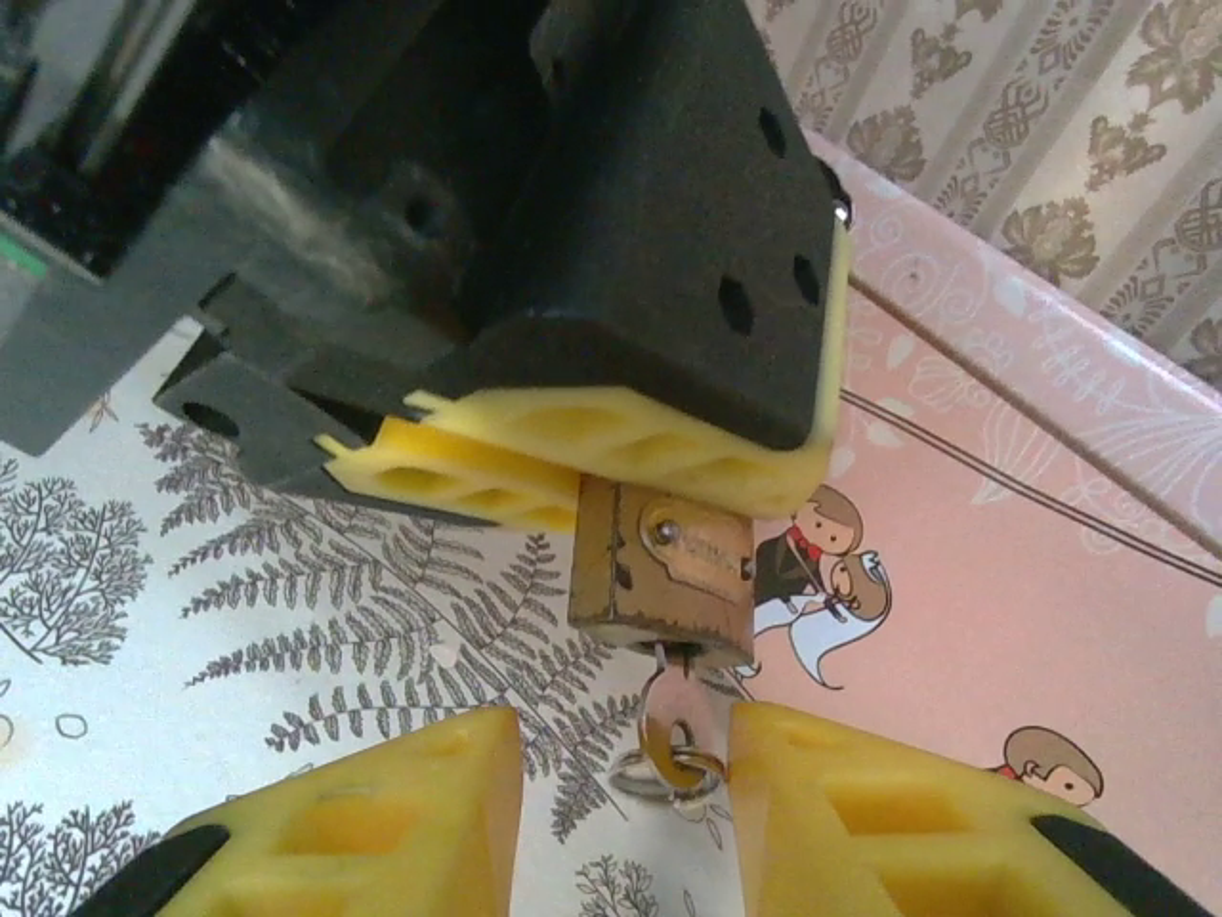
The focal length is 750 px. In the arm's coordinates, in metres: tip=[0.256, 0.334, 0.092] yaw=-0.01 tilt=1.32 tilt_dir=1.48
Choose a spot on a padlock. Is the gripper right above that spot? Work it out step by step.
Padlock: pixel (659, 575)
Spot straight below the gripper: (625, 743)
Error right in the picture ≈ -0.001 m
Error up in the picture ≈ 0.010 m
Picture right, in the arm's axes = (cos(yaw), sin(yaw)) = (cos(-0.01), sin(-0.01)) = (1.000, -0.010)
Picture up, in the arm's axes = (-sin(yaw), cos(yaw)) = (0.010, 1.000)
Move = error right * picture right + error up * picture up = -0.001 * (1.000, -0.010) + 0.010 * (0.010, 1.000) = (-0.001, 0.010) m
Goal = tip + move = (0.256, 0.334) + (-0.001, 0.010) = (0.255, 0.344) m
Length of the move = sqrt((-0.001)^2 + 0.010^2) = 0.010 m
Lined up (within 0.02 m)? 0.010 < 0.02, so yes
